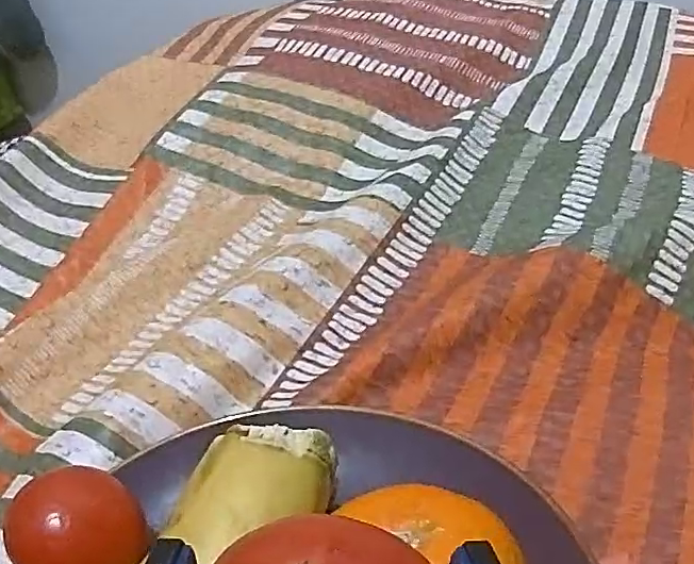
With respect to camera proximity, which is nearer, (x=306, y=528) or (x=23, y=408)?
(x=306, y=528)

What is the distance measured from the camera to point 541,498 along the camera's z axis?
0.194m

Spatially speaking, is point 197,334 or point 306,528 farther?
point 197,334

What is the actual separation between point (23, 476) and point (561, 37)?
18.90 inches

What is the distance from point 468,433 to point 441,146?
0.191m

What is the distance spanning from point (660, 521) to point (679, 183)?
0.727ft

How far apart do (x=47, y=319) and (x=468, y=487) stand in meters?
0.215

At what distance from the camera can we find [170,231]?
378 mm

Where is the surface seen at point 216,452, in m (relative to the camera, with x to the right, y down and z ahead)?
(-0.033, 0.043, 0.162)

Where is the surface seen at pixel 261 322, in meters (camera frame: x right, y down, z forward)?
(-0.036, 0.017, 0.278)

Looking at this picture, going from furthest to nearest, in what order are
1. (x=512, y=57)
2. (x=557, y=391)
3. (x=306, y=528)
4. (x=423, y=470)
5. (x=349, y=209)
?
(x=512, y=57), (x=349, y=209), (x=557, y=391), (x=423, y=470), (x=306, y=528)

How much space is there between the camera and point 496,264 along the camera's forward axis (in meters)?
0.307

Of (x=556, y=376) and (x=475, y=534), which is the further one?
(x=556, y=376)

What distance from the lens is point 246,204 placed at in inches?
15.20

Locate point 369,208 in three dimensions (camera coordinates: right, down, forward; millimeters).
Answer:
(11, -37, 330)

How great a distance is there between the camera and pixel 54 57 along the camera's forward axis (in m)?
1.454

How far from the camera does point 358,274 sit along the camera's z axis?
0.310 metres

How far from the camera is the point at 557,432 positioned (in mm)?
232

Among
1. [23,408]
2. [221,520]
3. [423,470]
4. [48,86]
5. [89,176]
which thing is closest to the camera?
[221,520]

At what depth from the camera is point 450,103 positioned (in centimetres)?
43.9

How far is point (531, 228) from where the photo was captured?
33.5 cm

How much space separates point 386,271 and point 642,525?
0.169 metres

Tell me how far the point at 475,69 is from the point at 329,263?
9.32 inches
